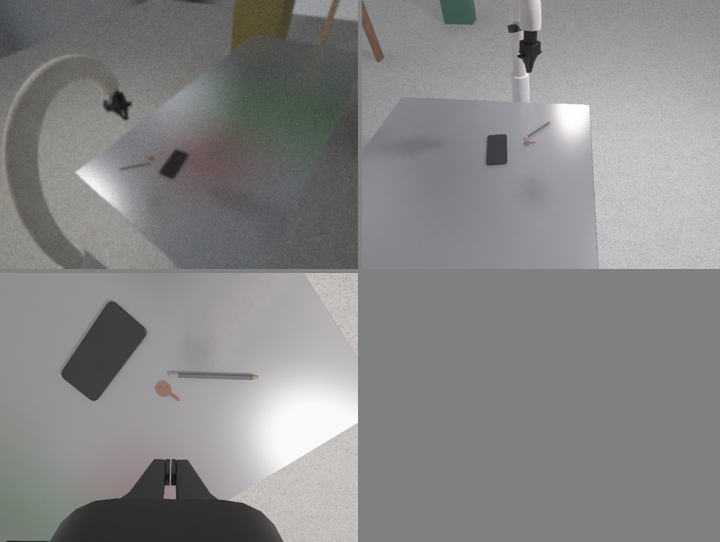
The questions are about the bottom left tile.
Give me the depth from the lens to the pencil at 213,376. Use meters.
0.387 meters.

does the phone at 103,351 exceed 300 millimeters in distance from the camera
Yep.

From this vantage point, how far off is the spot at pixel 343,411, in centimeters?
39.4 centimeters.

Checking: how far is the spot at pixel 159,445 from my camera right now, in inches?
17.3 inches.

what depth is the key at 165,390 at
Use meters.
0.405 meters.

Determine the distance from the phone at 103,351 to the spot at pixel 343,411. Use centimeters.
40.6 centimeters.

